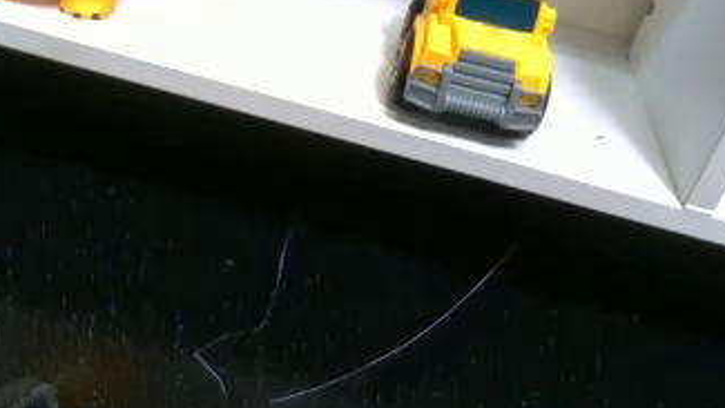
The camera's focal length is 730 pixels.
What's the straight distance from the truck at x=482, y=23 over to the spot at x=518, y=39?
Straight line: 1.5 centimetres.

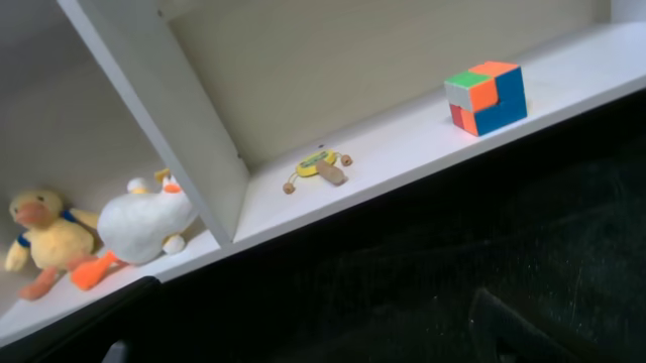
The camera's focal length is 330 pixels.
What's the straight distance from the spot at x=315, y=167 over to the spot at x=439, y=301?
Straight line: 18.9 centimetres.

